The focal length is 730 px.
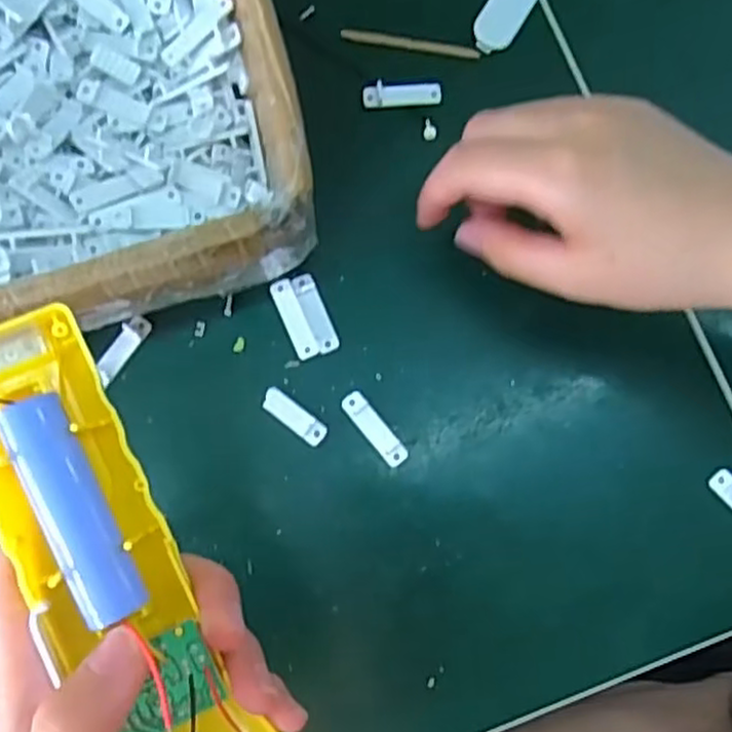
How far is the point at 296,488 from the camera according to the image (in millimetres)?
320

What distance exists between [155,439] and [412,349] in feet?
0.400

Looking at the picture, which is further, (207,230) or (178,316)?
(178,316)

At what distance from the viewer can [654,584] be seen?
0.312m

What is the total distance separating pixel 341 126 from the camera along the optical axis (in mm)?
351

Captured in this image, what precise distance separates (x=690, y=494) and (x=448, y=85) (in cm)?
22.0

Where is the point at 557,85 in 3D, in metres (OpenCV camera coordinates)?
(0.093, -0.136, 0.355)

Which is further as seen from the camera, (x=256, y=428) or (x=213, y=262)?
(x=256, y=428)

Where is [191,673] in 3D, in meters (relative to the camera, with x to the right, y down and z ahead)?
(-0.050, 0.089, 0.210)

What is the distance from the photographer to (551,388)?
0.327 m

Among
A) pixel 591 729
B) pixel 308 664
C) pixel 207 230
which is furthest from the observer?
pixel 591 729

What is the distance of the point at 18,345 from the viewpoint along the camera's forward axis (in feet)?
0.735

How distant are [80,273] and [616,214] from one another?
0.185 meters

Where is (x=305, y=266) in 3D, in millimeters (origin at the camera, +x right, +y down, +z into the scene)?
(-28, -46, 337)

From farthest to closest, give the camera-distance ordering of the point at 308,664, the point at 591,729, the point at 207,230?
the point at 591,729 > the point at 308,664 > the point at 207,230

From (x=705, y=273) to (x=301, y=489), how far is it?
0.182 meters

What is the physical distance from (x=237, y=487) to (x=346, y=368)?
0.233ft

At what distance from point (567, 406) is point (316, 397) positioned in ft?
0.365

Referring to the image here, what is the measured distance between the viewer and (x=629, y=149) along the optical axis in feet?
0.808

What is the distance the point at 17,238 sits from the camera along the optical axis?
0.282 m

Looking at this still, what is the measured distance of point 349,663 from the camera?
305 millimetres

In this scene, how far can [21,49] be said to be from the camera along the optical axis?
11.91 inches

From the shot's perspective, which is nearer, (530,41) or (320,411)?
(320,411)
